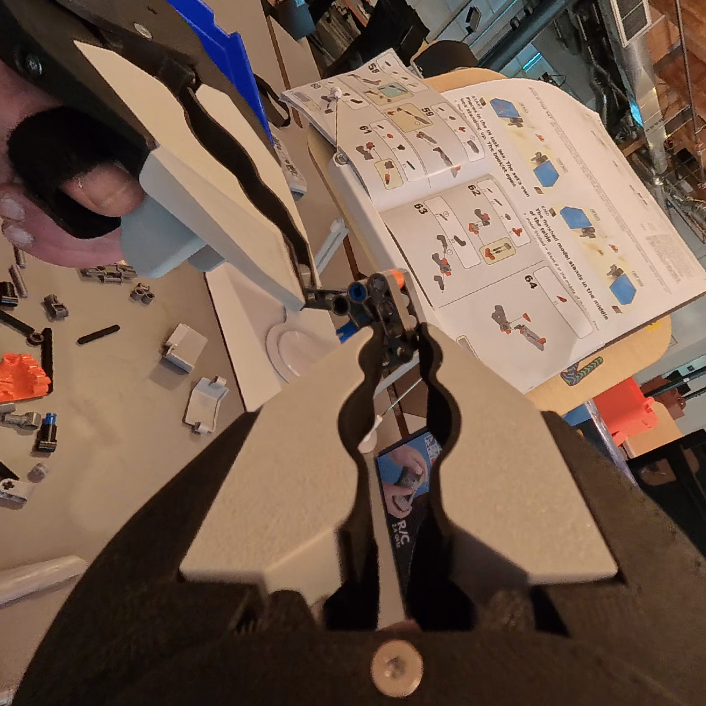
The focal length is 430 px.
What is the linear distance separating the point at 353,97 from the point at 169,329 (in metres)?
0.27

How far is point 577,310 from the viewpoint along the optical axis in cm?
34.9

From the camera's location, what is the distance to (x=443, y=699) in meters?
0.04

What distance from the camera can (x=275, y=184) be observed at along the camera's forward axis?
0.18 m

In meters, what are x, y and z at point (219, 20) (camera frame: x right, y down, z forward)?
(-0.250, -0.645, 0.912)

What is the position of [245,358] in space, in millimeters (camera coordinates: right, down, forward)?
(-97, 7, 421)

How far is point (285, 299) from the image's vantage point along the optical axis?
0.16 meters

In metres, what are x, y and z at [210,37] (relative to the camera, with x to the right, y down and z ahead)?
(-0.164, -0.376, 0.560)

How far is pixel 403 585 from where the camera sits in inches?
15.71

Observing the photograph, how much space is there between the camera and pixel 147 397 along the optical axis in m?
0.34

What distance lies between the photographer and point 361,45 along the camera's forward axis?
254.0cm

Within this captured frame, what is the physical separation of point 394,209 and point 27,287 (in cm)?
26.6

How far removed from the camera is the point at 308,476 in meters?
0.08

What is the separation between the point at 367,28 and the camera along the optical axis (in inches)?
96.97

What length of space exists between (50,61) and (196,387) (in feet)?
0.83

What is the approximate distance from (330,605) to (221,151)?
1.055 ft
